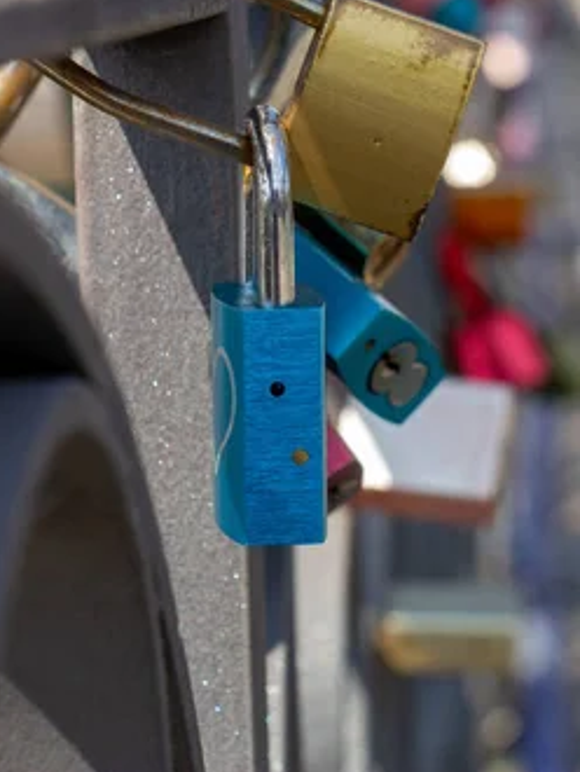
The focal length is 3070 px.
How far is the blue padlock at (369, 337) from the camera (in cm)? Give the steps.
Edge pixels: (295, 243), (444, 375)
Real size: about 3.8 cm
Apparent size = sqrt((444 - 295)^2 + (375 - 243)^2) = 199 px
Distance from the camera = focal length * real size / apparent size = 3070 * 3.8 / 199 = 58.6 cm
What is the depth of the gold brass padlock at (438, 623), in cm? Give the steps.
Edge pixels: (372, 630), (523, 627)
Real size: about 5.8 cm
Apparent size = sqrt((523 - 372)^2 + (630 - 627)^2) = 151 px
Distance from the camera = focal length * real size / apparent size = 3070 * 5.8 / 151 = 117.9 cm
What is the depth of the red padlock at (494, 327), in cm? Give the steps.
Edge pixels: (440, 246), (548, 381)
Real size: about 7.1 cm
Apparent size = sqrt((548 - 440)^2 + (381 - 246)^2) = 173 px
Distance from the camera = focal length * real size / apparent size = 3070 * 7.1 / 173 = 126.0 cm
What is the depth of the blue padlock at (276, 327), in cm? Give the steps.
Edge pixels: (268, 107), (265, 547)
Real size: about 7.2 cm
Apparent size = sqrt((268 - 265)^2 + (547 - 107)^2) = 440 px
Distance from the camera = focal length * real size / apparent size = 3070 * 7.2 / 440 = 50.2 cm
